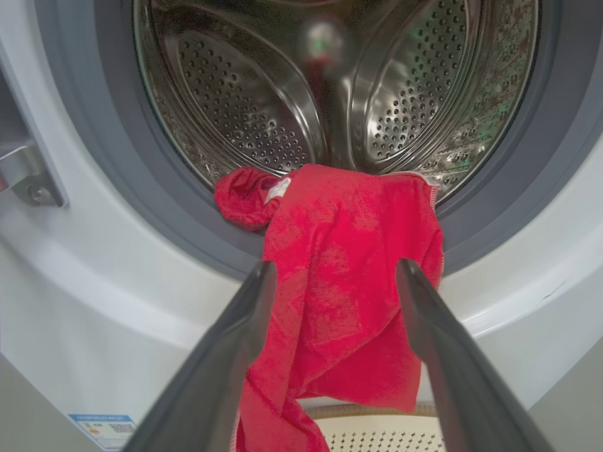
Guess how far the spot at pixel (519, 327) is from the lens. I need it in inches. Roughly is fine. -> about 10 in
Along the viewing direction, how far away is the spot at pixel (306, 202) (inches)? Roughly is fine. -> about 9 in
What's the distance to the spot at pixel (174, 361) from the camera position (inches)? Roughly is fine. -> about 11 in
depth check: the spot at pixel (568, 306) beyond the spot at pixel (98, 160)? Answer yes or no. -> yes
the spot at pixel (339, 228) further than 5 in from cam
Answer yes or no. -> yes
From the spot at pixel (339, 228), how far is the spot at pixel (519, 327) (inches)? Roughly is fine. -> about 8 in
